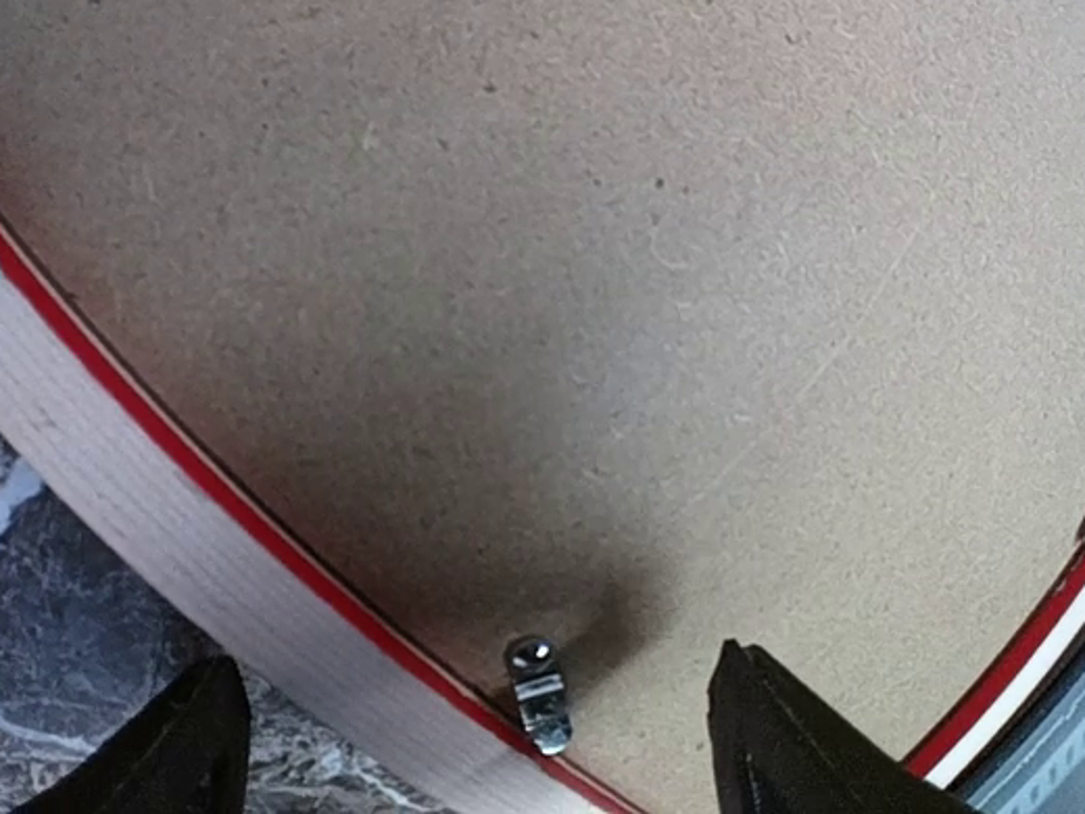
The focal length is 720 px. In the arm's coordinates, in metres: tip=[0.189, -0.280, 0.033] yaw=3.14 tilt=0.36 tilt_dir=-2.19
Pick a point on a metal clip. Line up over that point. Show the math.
Metal clip: at (531, 658)
Spot straight below the gripper: (463, 650)
Error right in the image ~ 0.011 m
Error up in the image ~ -0.003 m
Image right, in the arm's axes = (cos(yaw), sin(yaw)) = (cos(3.14), sin(3.14)) = (-1.000, 0.002)
Image up, in the arm's axes = (-sin(yaw), cos(yaw)) = (-0.002, -1.000)
Move = error right * image right + error up * image up = 0.011 * (-1.000, 0.002) + (-0.003) * (-0.002, -1.000) = (-0.011, 0.003) m
Goal = tip + move = (0.189, -0.280) + (-0.011, 0.003) = (0.178, -0.277) m
Distance to move = sqrt((-0.011)**2 + 0.003**2) = 0.011 m
Lined up before moving (within 0.02 m)? 0.011 < 0.02, so yes
